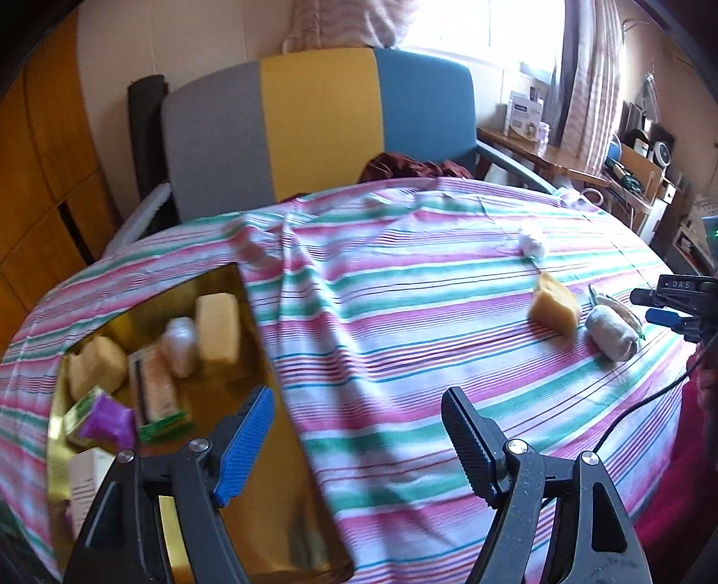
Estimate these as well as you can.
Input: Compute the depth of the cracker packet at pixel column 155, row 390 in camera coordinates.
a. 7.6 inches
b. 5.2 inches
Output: a
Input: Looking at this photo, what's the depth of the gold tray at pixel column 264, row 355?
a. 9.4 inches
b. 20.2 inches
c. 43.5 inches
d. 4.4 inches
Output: a
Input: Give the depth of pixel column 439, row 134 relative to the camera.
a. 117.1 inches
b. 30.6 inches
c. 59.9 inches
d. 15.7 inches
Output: b
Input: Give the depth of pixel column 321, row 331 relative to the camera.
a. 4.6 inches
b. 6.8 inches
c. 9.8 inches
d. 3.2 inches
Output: c
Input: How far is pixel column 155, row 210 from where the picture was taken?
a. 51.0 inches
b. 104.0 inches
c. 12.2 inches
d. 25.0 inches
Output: d
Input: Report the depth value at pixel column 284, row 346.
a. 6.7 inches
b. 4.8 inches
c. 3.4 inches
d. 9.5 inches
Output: d
